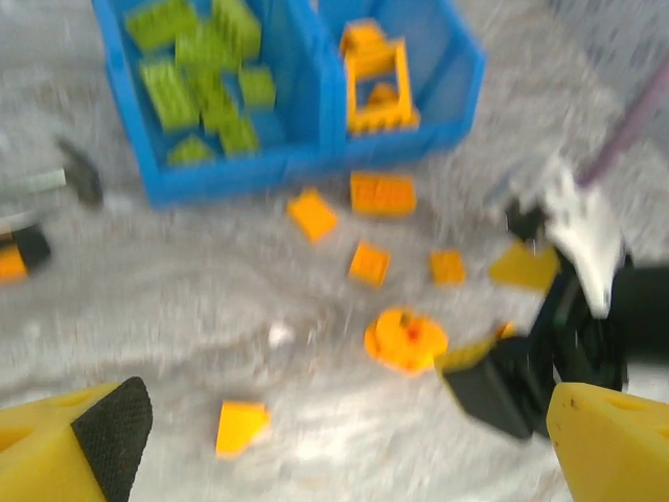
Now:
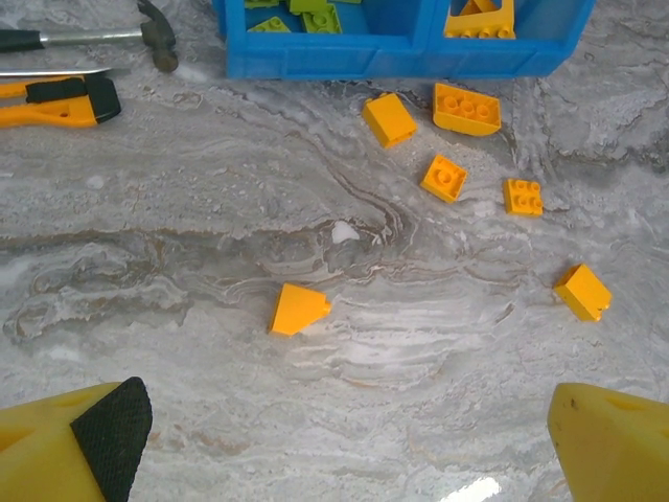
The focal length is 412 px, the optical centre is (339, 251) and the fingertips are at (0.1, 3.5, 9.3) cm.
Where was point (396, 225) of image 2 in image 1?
[330, 315]
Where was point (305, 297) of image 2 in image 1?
[244, 413]
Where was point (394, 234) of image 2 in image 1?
[329, 324]
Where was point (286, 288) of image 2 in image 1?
[225, 408]
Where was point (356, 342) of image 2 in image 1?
[303, 439]
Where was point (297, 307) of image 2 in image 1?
[237, 425]
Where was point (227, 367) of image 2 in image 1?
[179, 491]
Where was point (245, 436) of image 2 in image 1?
out of view
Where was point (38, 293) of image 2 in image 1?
out of view
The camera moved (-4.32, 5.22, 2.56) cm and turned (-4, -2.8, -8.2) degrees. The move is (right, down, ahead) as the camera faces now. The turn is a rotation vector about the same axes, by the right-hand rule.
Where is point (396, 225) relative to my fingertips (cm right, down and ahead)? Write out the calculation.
In image 1: (330, 315)
Lens distortion: small
Corrected for the turn = (330, 315) rotated by (4, 2.8, 8.2) degrees = (343, 285)
Disparity in y = 285 - 225 = 60 px
Pixels from centre = 285 - 251 = 34 px
Depth = (focal length × move down - pixels from centre × move ahead) / disparity = (412 × 5.22 - 34 × 2.56) / 60 = (2150.64 - 87.04) / 60 = 2063.6 / 60 = 34.4 cm
Right of the camera = (x - centre x) × depth / focal length = (396 - 339) × 34.4 / 412 = 4.8 cm
Down from the camera = (y - centre y) × depth / focal length = (225 - 251) × 34.4 / 412 = -2.2 cm
Offset = (right, down, depth) - fingertips = (4.8, -2.2, 34.4) - (0.1, 3.5, 9.3) = (4.7, -5.7, 25.1) cm
Between the fingers? no
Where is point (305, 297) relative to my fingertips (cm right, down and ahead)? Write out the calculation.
In image 1: (244, 413)
Lens distortion: small
Corrected for the turn = (244, 413) rotated by (4, 2.8, 8.2) degrees = (248, 366)
Disparity in y = 366 - 297 = 69 px
Pixels from centre = 366 - 251 = 115 px
Depth = (focal length × move down - pixels from centre × move ahead) / disparity = (412 × 5.22 - 115 × 2.56) / 69 = (2150.64 - 294.4) / 69 = 1856.24 / 69 = 26.9 cm
Right of the camera = (x - centre x) × depth / focal length = (305 - 339) × 26.9 / 412 = -2.2 cm
Down from the camera = (y - centre y) × depth / focal length = (297 - 251) × 26.9 / 412 = 3.0 cm
Offset = (right, down, depth) - fingertips = (-2.2, 3.0, 26.9) - (0.1, 3.5, 9.3) = (-2.3, -0.5, 17.6) cm
Between the fingers? no
